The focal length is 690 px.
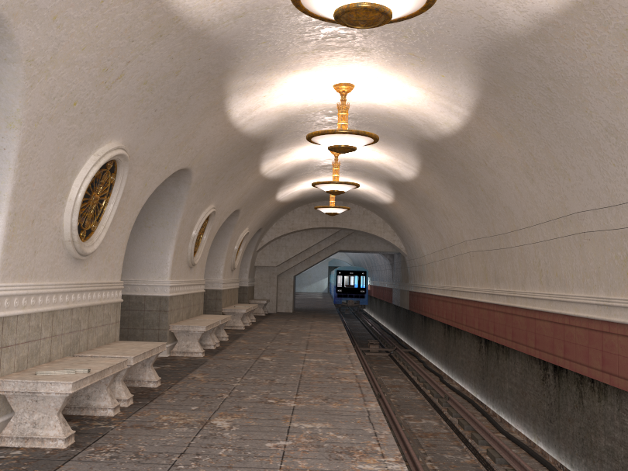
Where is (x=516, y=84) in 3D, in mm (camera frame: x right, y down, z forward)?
(2137, -1595, 7248)

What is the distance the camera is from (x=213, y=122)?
9053 millimetres

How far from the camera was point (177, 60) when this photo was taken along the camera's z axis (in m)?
6.58

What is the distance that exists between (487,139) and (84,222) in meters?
5.33

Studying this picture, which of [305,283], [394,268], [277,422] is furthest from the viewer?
[305,283]

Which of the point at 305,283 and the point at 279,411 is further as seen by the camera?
the point at 305,283

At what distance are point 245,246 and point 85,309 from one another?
519 inches

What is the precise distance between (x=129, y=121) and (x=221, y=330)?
8.02 metres

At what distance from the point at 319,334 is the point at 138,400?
949 centimetres

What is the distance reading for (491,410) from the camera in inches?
496

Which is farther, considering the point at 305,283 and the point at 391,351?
the point at 305,283

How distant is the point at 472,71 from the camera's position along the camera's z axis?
301 inches

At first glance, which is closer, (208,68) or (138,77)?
(138,77)

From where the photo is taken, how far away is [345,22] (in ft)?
15.3

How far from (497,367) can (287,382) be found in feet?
17.1

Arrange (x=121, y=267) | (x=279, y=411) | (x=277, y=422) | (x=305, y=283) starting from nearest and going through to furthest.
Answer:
1. (x=277, y=422)
2. (x=279, y=411)
3. (x=121, y=267)
4. (x=305, y=283)

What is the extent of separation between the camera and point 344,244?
26.2 metres

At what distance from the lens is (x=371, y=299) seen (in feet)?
145

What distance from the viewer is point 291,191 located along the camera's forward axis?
19294mm

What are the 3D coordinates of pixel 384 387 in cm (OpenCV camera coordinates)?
(162, 351, 1604)

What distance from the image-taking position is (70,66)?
511 cm

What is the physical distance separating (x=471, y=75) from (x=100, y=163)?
4.18 metres

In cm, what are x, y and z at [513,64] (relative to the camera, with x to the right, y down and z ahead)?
(200, -171, 690)
